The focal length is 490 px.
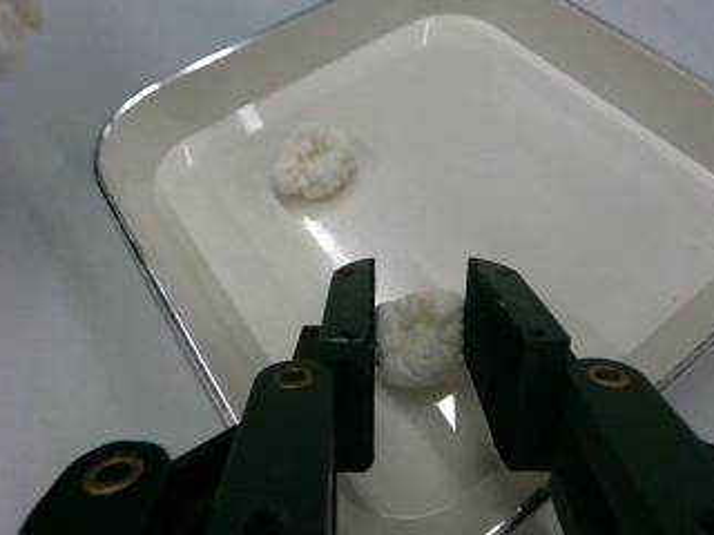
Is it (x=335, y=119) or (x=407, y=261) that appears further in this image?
(x=335, y=119)

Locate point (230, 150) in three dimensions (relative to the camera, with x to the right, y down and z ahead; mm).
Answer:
(-40, -37, 156)

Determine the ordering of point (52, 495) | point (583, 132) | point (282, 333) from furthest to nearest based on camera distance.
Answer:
point (583, 132) > point (282, 333) > point (52, 495)

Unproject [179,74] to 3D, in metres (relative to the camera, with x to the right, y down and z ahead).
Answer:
(-0.054, -0.059, 0.150)

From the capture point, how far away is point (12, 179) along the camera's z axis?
16.2 centimetres

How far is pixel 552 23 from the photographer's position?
0.155 metres

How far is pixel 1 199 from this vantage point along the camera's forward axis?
15.8 cm

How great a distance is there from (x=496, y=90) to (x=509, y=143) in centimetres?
2.5

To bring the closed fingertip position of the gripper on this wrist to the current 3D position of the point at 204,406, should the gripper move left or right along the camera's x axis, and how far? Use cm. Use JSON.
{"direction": "left", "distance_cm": 5.0}

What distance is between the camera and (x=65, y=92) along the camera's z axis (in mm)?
182

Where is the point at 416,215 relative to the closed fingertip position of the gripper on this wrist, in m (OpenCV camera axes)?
(0.002, -0.021, 0.023)

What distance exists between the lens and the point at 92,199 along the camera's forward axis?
6.04 inches

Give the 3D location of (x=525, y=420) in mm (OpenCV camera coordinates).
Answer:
(25, 22, 70)

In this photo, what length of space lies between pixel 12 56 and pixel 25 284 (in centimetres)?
6.9

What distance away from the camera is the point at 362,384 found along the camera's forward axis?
72mm

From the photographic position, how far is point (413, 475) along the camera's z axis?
10.1 cm

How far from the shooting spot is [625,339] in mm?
110

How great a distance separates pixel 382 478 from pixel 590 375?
5.4cm

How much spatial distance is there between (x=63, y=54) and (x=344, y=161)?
0.138 metres

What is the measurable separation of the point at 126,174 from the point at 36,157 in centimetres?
4.8

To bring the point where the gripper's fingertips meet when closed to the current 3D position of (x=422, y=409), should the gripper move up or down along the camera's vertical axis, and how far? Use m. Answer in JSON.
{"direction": "down", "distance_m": 0.024}

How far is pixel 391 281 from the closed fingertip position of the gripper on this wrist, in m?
0.015

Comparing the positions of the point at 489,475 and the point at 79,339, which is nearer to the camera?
the point at 489,475

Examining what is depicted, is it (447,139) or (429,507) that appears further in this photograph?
(447,139)

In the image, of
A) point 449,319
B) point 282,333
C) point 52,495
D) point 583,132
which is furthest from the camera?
point 583,132

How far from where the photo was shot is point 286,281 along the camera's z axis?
0.422 ft
